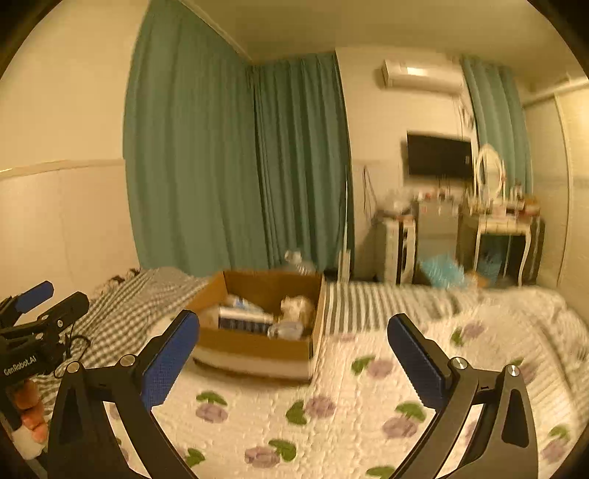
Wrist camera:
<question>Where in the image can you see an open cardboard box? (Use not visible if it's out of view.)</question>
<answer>(258, 343)</answer>
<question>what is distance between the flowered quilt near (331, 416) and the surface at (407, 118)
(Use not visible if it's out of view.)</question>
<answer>2.36 metres</answer>
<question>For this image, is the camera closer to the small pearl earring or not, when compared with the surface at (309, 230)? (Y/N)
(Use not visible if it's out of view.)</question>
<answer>not visible</answer>
